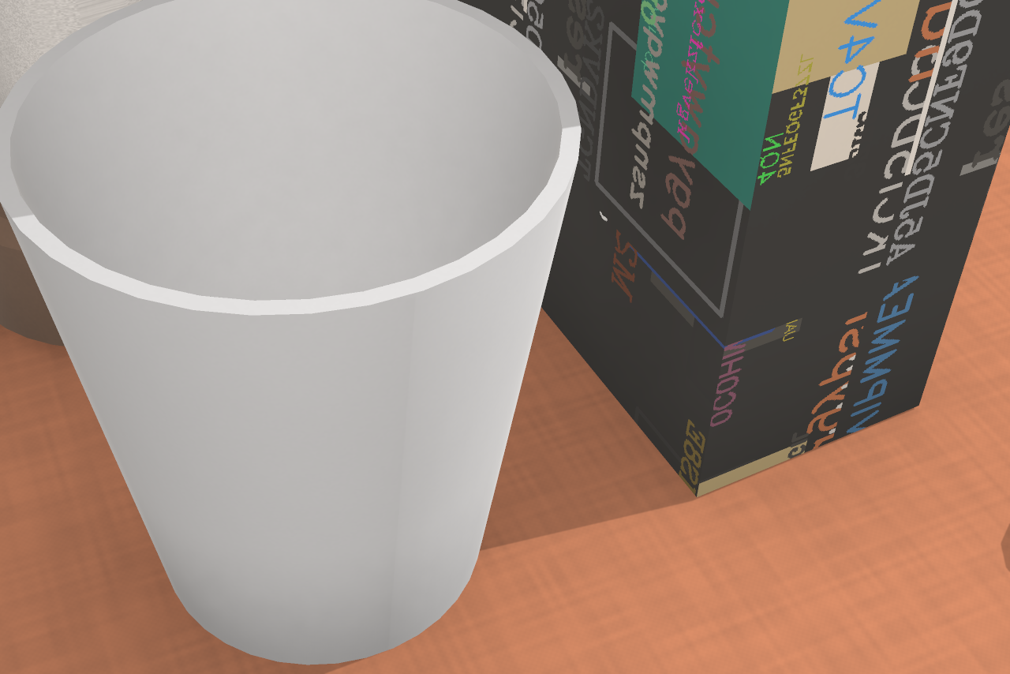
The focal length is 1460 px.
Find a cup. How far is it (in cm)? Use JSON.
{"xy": [290, 189], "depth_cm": 28.5}
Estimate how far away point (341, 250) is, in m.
0.29
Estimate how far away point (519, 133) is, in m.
0.25
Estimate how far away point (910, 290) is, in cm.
29.9
